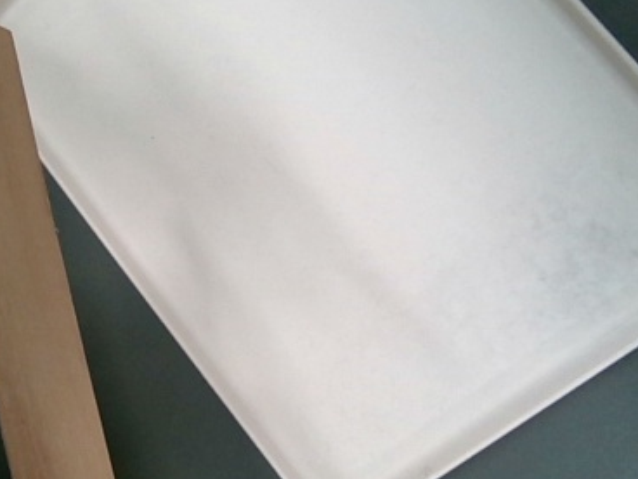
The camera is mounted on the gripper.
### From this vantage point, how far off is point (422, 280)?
36.4 centimetres

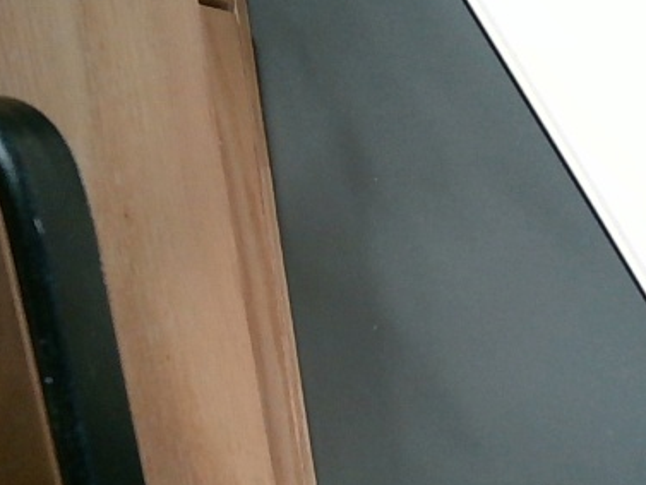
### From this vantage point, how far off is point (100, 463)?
11.1 centimetres

